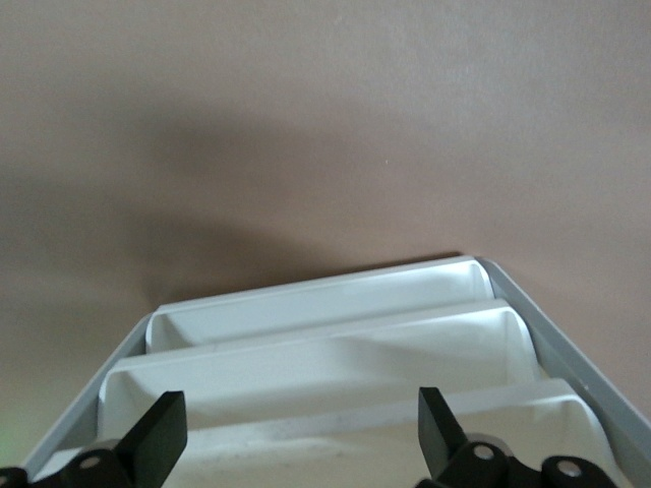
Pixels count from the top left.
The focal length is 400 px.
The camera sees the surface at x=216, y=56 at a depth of 25.3 cm.
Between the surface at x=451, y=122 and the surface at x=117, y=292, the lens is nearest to the surface at x=451, y=122.
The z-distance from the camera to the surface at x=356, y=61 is 25.5 cm.
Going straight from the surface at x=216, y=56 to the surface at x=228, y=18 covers 2.4 cm.
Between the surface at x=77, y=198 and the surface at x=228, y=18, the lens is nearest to the surface at x=228, y=18.
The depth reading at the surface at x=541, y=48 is 25.4 cm.
